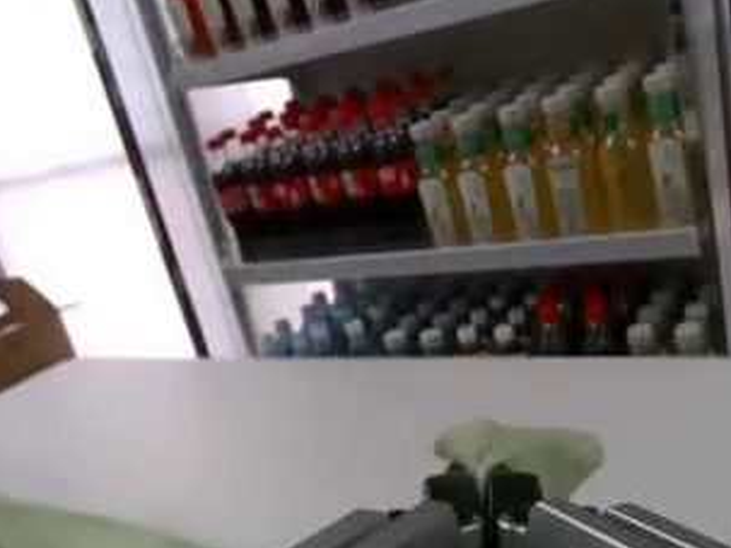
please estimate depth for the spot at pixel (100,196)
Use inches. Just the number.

108

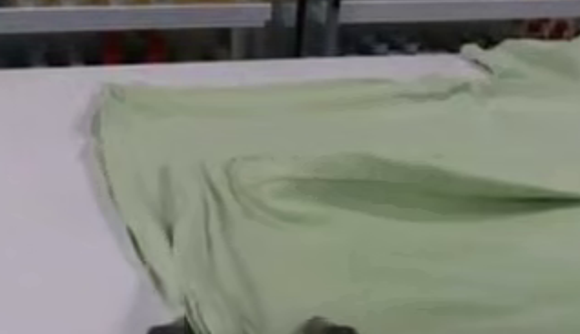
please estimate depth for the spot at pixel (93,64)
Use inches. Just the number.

44

